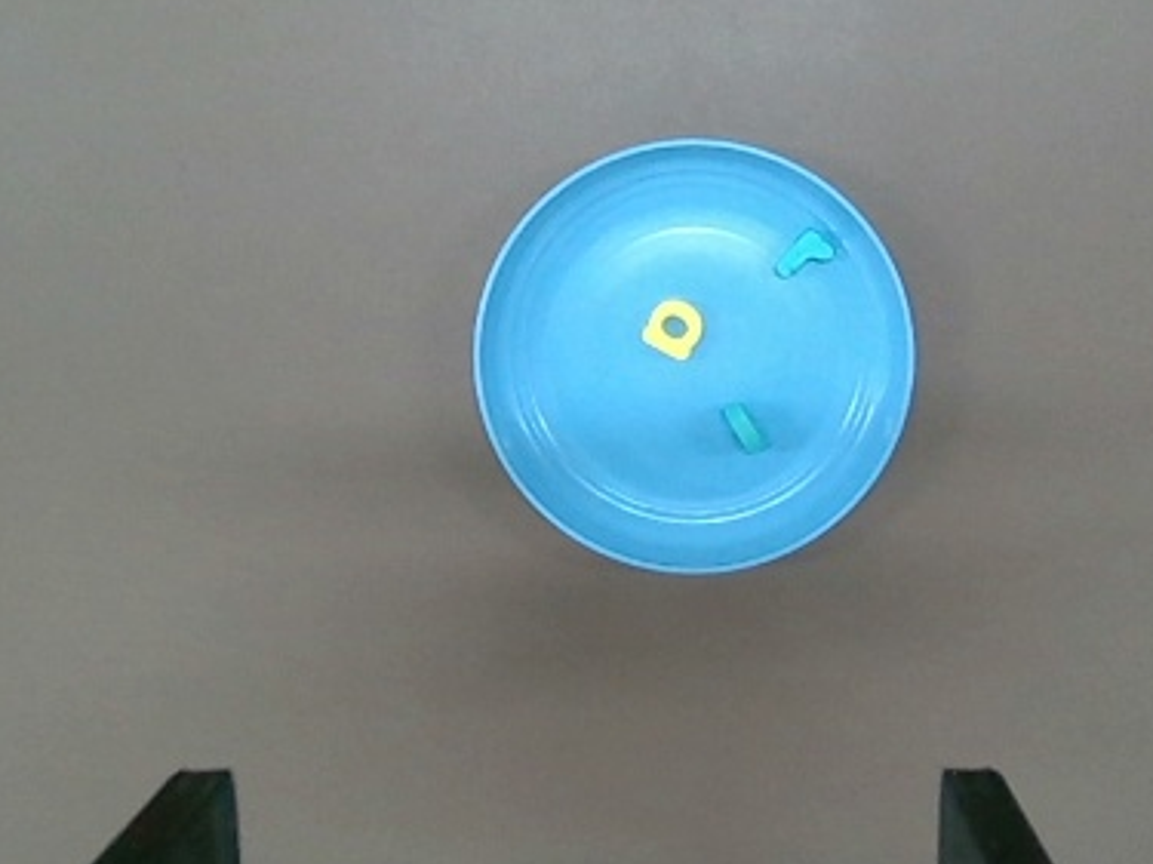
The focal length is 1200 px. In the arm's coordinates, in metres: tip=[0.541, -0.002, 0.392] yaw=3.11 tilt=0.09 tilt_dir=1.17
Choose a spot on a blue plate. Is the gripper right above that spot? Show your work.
Blue plate: pixel (567, 428)
Spot straight below the gripper: (673, 332)
Gap right in the picture ≈ -0.050 m
Gap up in the picture ≈ -0.044 m
Picture right, in the arm's axes = (cos(yaw), sin(yaw)) = (cos(3.11), sin(3.11)) = (-1.000, 0.032)
Picture up, in the arm's axes = (-sin(yaw), cos(yaw)) = (-0.032, -1.000)
Move = gap right · picture right + gap up · picture up = -0.050 · (-1.000, 0.032) + (-0.044) · (-0.032, -1.000) = (0.051, 0.042) m
Goal = tip + move = (0.541, -0.002) + (0.051, 0.042) = (0.592, 0.040) m
Distance to move = √(0.051² + 0.042²) = 0.066 m
Lined up (within 0.02 m)? 0.066 ≥ 0.02, so no
